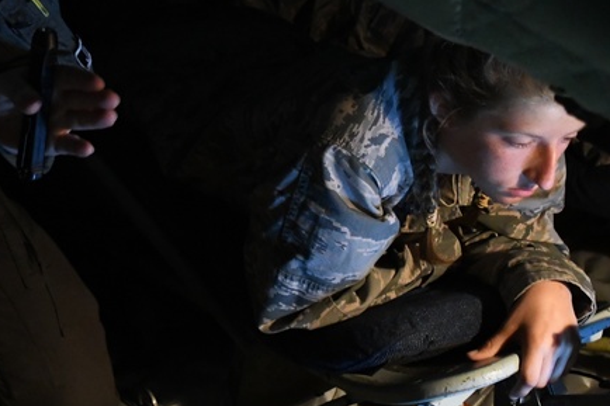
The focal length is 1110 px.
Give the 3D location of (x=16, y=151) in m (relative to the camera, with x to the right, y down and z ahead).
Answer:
(-0.56, -0.10, 2.12)

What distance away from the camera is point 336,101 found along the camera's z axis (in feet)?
6.25

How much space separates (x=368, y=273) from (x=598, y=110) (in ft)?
3.25

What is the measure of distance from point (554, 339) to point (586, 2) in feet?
3.37

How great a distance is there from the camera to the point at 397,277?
81.4 inches

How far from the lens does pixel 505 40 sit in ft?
3.68

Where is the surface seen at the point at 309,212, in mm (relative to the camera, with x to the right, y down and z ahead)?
(8, 17, 1890)

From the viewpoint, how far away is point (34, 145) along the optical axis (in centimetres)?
202

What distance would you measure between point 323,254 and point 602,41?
36.2 inches

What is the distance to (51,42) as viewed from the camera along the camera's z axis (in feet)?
6.93

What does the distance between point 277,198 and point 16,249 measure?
0.72 m

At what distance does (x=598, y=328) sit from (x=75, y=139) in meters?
1.04

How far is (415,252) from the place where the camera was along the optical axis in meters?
2.12

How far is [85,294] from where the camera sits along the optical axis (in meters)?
2.42

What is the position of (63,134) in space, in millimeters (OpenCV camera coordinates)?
(-439, -125, 2005)

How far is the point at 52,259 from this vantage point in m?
2.41

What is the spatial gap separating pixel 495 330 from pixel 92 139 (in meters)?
1.00

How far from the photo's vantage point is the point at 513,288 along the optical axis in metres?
2.03
